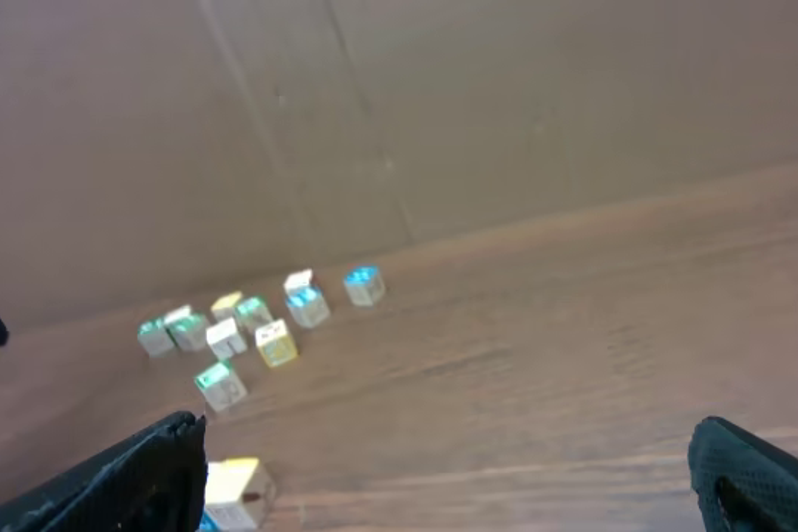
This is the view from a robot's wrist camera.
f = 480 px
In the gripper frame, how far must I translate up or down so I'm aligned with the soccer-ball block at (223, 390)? down 21.1 centimetres
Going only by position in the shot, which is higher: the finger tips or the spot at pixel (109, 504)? the finger tips
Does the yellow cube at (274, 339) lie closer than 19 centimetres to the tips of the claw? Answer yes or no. no
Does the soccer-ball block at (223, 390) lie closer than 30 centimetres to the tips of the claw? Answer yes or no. no
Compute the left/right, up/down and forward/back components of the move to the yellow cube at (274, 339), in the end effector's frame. left 18.4 centimetres, then down 18.9 centimetres, then forward 32.0 centimetres
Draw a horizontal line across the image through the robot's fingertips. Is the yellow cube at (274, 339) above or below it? above
